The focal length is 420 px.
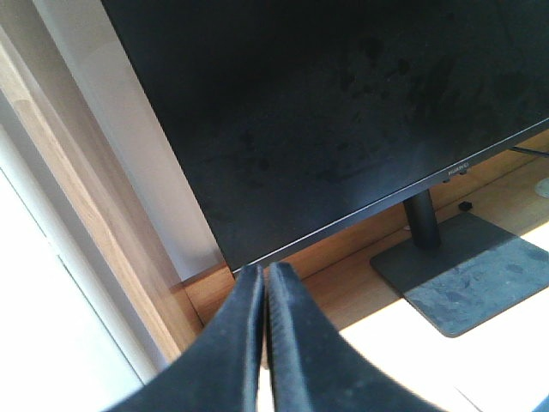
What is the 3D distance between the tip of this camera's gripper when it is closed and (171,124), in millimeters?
280

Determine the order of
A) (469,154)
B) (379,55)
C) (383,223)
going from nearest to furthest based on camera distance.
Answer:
(379,55) → (469,154) → (383,223)

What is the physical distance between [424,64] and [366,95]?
65mm

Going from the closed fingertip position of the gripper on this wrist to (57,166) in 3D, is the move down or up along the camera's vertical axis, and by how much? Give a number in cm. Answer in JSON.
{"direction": "up", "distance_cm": 4.8}

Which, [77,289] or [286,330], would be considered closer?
[286,330]

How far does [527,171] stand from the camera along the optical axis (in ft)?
2.227

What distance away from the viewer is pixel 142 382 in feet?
1.322

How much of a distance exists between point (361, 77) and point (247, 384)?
376 millimetres

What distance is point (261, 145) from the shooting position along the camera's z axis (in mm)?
398

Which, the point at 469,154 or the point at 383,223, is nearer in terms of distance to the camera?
the point at 469,154

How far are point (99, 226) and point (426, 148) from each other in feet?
1.064

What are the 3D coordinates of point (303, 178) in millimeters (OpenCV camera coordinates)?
(40, -11, 418)

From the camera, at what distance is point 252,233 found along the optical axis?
422 mm

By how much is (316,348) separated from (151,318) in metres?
0.306

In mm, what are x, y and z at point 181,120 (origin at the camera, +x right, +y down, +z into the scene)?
(-72, -62, 374)

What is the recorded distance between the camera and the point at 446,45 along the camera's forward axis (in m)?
0.415

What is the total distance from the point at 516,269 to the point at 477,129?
18.3 cm

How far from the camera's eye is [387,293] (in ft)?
1.827

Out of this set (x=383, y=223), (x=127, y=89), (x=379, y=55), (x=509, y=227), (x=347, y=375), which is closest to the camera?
(x=347, y=375)

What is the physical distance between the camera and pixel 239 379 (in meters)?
0.066

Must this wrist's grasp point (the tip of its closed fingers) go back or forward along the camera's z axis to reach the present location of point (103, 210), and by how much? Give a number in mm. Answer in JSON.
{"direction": "forward", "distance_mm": 217}

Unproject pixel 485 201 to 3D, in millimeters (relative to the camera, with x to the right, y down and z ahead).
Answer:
(340, 16, 651)

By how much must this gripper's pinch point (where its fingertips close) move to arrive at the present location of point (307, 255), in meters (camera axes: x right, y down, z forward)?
(0.066, 0.068, 0.518)

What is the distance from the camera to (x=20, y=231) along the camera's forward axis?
346mm

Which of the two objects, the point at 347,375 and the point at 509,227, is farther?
the point at 509,227

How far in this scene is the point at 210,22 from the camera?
357 mm

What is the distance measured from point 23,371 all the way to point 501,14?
20.61 inches
